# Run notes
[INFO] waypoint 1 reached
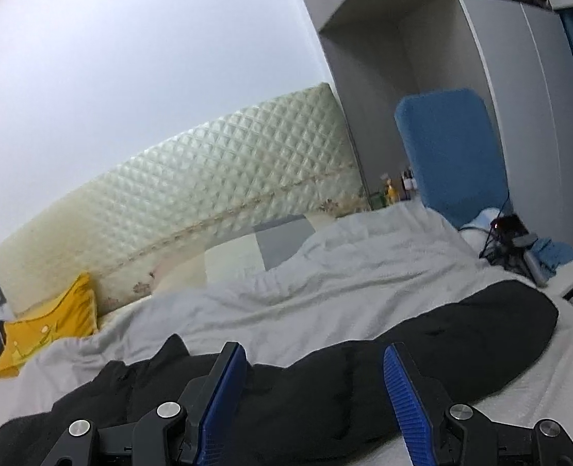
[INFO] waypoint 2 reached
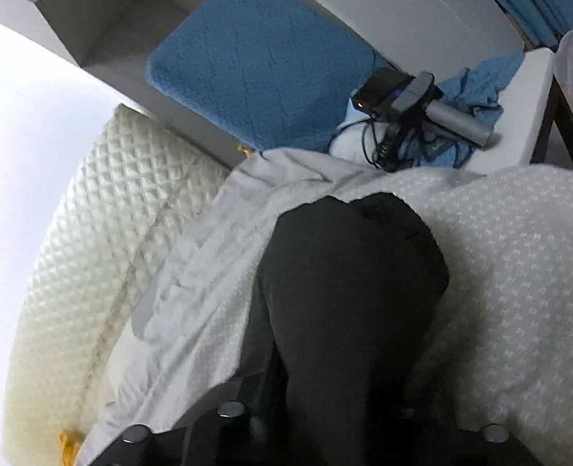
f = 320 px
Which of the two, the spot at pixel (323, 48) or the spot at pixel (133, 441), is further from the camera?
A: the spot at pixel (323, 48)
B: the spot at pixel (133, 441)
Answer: A
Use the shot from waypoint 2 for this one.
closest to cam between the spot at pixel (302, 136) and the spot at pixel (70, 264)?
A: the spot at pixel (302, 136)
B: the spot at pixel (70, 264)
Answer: A
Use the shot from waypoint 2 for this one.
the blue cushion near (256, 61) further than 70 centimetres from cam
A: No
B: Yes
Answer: A
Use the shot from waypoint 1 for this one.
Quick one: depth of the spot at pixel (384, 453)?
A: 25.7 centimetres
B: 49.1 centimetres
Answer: A
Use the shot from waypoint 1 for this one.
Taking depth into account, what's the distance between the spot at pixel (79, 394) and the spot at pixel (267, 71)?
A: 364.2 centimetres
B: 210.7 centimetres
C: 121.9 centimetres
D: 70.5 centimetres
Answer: C
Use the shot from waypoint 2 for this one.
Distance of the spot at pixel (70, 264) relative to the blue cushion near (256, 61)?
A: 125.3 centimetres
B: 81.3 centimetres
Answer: B
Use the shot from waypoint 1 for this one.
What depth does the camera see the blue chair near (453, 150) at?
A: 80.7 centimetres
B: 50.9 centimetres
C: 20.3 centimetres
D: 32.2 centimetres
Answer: A
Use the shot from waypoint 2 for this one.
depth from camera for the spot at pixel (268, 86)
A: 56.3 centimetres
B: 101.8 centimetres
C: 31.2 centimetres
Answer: A
